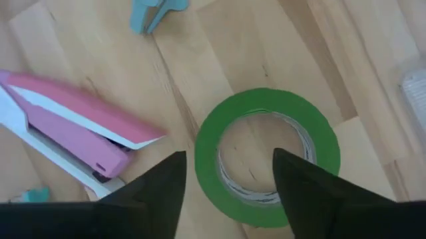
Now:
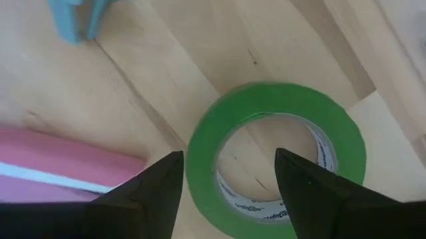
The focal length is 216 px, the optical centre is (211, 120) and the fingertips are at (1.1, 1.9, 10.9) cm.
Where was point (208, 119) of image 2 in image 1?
[220, 108]
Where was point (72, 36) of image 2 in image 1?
[140, 28]
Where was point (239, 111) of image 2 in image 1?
[246, 104]
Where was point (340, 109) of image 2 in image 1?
[324, 119]
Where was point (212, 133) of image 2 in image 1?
[221, 117]
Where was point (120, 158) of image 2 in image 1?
[147, 126]
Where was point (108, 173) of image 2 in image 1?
[137, 134]
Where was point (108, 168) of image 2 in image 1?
[137, 131]
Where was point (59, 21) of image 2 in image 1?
[134, 16]
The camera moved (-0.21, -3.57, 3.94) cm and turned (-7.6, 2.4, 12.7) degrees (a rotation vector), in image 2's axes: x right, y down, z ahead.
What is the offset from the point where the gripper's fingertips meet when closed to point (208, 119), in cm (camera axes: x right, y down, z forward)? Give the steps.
Same point in image 1: (220, 108)
Lens distortion: small
Corrected for the turn = (220, 108) rotated by (7.6, -2.4, -12.7) degrees = (205, 78)
Shift in y = 78 - 119 = -41 px
Pixels from centre = 78 - 120 = -42 px
Depth = (focal length * move down - pixels from centre * move ahead) / shift = (216 * (-3.57) - (-42) * 3.94) / (-41) = (-771.12 - (-165.48)) / (-41) = -605.64 / (-41) = 14.8 cm
Right of the camera = (x - centre x) * depth / focal length = (208 - 211) * 14.8 / 216 = -0.2 cm
Down from the camera = (y - centre y) * depth / focal length = (119 - 120) * 14.8 / 216 = -0.1 cm
Offset = (right, down, depth) - fingertips = (-0.2, -0.1, 14.8) - (1.1, 1.9, 10.9) = (-1.3, -2.0, 3.9) cm
Is that point where the fingertips would close? no
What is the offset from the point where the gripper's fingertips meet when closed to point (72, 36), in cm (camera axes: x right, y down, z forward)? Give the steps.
Same point in image 1: (140, 28)
Lens distortion: small
Corrected for the turn = (140, 28) rotated by (7.6, -2.4, -12.7) degrees = (101, 11)
Shift in x = 101 - 72 = 29 px
Pixels from centre = 101 - 211 = -110 px
Depth = (focal length * move right - pixels from centre * move ahead) / shift = (216 * (-0.21) - (-110) * 3.94) / 29 = (-45.36 - (-433.4)) / 29 = 388.04 / 29 = 13.4 cm
Right of the camera = (x - centre x) * depth / focal length = (72 - 211) * 13.4 / 216 = -8.6 cm
Down from the camera = (y - centre y) * depth / focal length = (36 - 120) * 13.4 / 216 = -5.2 cm
Offset = (right, down, depth) - fingertips = (-8.6, -5.2, 13.4) - (1.1, 1.9, 10.9) = (-9.7, -7.1, 2.5) cm
Is that point where the fingertips would close? no
